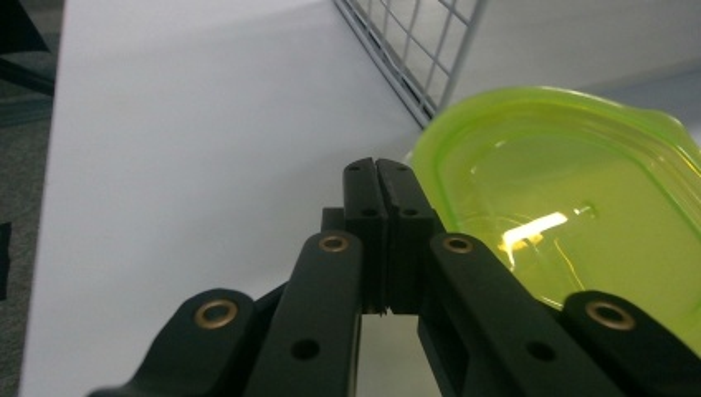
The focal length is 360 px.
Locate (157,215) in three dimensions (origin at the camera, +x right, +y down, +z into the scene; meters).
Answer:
(-0.083, 0.008, 0.155)

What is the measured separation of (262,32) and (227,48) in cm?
2.8

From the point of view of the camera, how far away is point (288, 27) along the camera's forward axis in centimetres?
24.4

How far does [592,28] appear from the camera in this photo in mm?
250

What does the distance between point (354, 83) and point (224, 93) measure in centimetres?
7.7

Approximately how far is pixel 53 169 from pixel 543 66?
272mm

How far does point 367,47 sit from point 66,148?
0.18 metres

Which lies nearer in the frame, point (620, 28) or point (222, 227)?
point (222, 227)

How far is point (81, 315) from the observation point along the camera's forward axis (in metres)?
0.13

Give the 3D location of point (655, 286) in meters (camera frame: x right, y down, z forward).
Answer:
(0.130, 0.038, 0.151)

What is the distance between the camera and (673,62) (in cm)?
23.5

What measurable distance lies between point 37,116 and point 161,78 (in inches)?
44.14

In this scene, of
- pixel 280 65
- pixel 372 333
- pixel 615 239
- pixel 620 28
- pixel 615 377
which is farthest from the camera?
pixel 620 28

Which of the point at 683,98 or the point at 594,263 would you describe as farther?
the point at 683,98

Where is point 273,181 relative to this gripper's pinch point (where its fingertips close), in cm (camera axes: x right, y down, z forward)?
(-4.7, -1.5, 5.9)

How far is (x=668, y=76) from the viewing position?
24.8cm

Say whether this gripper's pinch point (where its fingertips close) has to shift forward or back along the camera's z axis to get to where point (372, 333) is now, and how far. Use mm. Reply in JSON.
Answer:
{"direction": "forward", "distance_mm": 23}

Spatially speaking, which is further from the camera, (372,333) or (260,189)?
(260,189)

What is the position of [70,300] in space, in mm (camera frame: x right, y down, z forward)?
(-104, 38, 133)

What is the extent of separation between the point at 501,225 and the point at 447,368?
10.7cm

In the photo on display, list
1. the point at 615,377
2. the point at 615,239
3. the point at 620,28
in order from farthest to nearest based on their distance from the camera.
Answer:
the point at 620,28
the point at 615,239
the point at 615,377

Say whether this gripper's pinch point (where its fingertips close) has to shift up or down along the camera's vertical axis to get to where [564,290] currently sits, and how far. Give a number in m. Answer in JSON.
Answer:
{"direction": "down", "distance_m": 0.031}

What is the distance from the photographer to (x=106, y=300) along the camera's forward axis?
0.13m

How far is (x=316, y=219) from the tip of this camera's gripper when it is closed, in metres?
0.06

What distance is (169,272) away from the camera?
141mm

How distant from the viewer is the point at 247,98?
20.1 centimetres

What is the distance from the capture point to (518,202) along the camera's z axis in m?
0.17
